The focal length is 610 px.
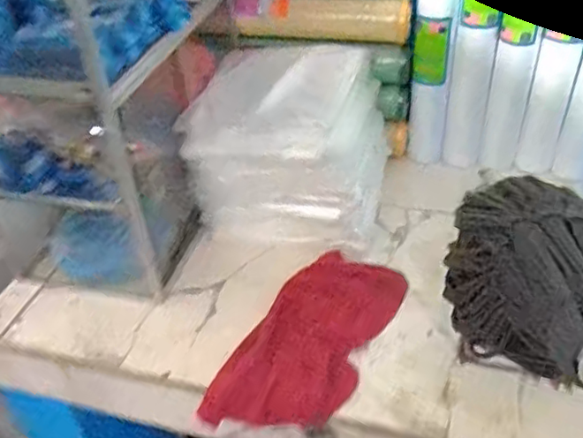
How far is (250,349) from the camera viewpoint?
0.74 m

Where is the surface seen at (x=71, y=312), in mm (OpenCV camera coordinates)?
(-304, 129, 837)

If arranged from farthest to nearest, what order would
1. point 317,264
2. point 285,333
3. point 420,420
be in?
point 317,264
point 285,333
point 420,420

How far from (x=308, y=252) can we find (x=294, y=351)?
6.60 inches

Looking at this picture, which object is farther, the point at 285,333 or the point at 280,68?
the point at 280,68

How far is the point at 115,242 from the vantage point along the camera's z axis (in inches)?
32.11

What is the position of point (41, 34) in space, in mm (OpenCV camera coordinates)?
(-267, -196, 646)

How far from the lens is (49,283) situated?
871mm

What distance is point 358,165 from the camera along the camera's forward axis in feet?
2.74

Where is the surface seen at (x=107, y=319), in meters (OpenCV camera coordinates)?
(-0.249, 0.136, 0.820)

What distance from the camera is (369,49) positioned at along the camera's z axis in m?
0.93

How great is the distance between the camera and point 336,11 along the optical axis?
0.97 meters

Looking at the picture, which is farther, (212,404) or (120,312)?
(120,312)

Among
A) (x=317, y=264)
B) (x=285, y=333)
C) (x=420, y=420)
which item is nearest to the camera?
(x=420, y=420)

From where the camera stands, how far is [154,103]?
76.9 cm

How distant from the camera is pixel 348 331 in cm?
76.3

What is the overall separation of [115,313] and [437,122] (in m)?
0.59

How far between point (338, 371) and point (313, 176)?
0.824ft

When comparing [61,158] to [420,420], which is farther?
[61,158]

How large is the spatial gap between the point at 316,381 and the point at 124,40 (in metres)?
0.45

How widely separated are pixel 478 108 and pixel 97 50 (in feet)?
2.02

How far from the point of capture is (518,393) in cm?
69.4

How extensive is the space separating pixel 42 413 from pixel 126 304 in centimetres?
41.6
